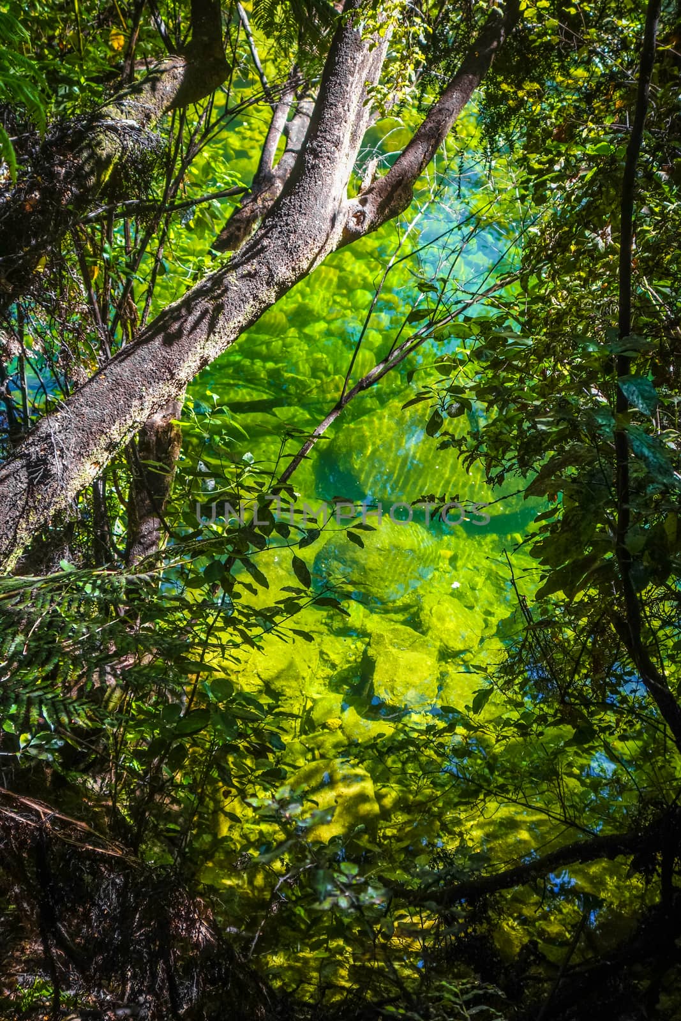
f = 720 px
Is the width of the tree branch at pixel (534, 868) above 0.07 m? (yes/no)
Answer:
No.
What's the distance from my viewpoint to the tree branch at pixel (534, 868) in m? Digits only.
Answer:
2.47
